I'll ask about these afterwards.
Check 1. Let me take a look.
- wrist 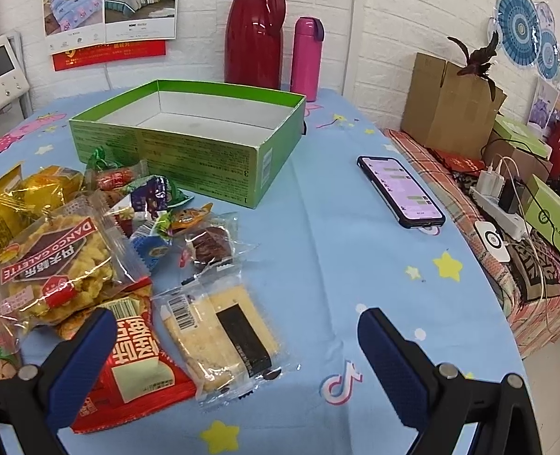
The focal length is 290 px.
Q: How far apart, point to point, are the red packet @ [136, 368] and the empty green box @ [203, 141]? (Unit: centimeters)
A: 20.6 cm
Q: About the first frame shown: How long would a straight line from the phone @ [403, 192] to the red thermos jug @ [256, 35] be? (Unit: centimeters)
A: 44.8 cm
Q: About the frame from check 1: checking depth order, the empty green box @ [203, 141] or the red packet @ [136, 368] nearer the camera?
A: the red packet
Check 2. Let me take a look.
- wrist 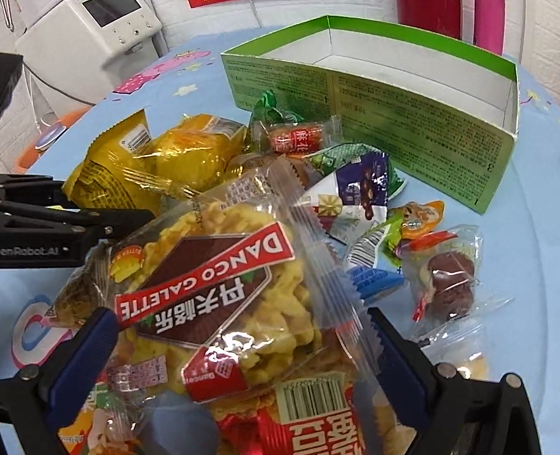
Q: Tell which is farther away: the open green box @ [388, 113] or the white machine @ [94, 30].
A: the white machine
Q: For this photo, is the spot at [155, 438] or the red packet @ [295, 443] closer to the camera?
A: the red packet @ [295, 443]
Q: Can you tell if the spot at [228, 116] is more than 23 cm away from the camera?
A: yes
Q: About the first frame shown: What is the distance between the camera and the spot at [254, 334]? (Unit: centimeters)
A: 17.4 cm
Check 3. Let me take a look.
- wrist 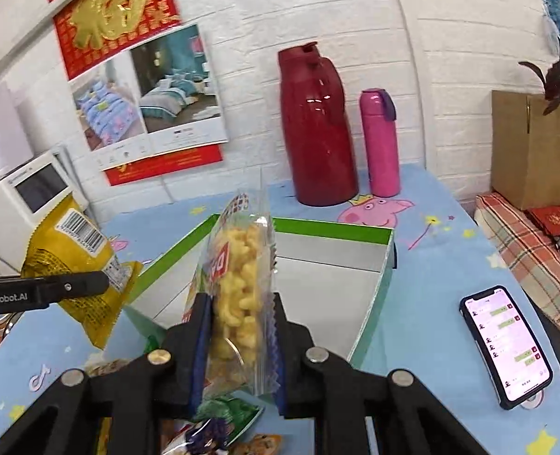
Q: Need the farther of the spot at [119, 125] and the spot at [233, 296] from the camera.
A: the spot at [119, 125]
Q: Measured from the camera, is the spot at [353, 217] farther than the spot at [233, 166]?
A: no
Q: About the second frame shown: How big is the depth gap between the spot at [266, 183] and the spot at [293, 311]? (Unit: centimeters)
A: 3.7 cm
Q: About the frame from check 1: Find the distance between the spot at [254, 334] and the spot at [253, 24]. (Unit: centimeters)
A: 59.4 cm
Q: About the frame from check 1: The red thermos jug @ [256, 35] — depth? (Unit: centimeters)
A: 51.0 cm
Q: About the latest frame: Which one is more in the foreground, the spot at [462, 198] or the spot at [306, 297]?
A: the spot at [306, 297]
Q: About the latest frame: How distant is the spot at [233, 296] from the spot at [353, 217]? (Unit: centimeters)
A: 41.0 cm
